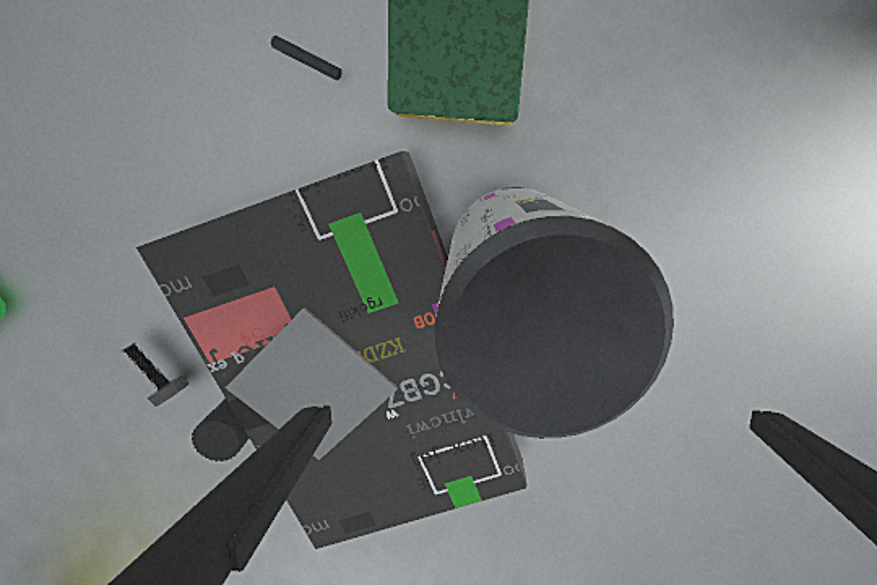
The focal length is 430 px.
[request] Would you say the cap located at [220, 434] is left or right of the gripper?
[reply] left
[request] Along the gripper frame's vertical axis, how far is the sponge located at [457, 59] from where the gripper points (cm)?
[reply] 9.8 cm up
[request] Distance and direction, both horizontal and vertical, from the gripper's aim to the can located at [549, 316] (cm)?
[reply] 0.5 cm right and 1.5 cm up
